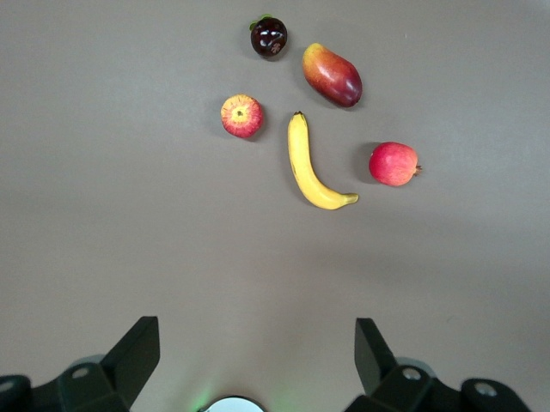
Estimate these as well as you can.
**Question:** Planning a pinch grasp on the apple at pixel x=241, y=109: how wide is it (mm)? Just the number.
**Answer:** 69

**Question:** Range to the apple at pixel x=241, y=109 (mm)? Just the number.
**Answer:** 547

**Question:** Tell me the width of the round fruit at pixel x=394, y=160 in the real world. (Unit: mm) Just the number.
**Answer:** 79

